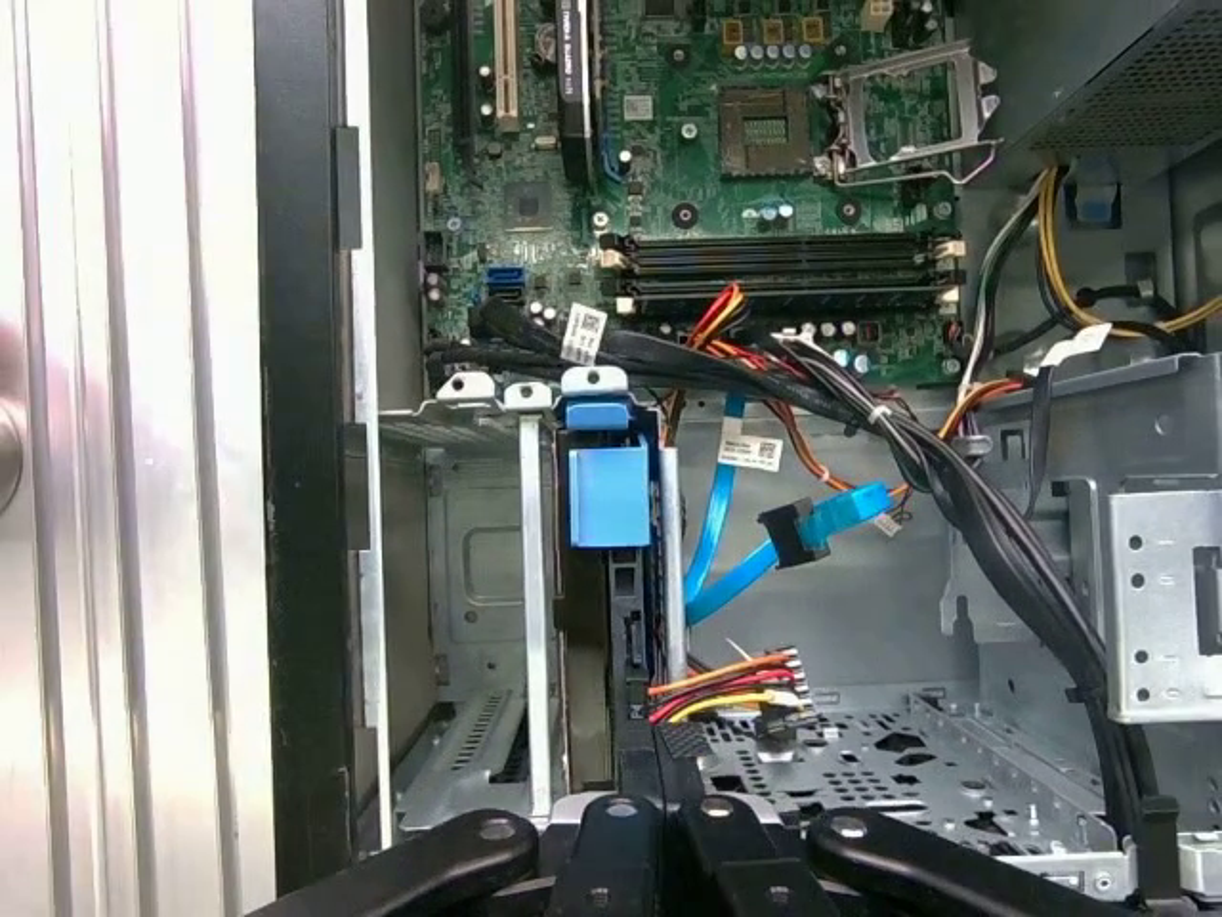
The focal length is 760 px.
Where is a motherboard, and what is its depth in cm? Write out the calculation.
Position in the image: (625, 157)
Edge pixels: (424, 192), (953, 192)
Size in pixels = 953 - 424 = 529 px
Real size ≈ 24.2 cm
Distance = focal length × real size / size in pixels = 760 × 24.2 / 529 = 34.8 cm
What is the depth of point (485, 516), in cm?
35.5
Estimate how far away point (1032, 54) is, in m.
0.295
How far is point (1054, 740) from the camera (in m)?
0.287
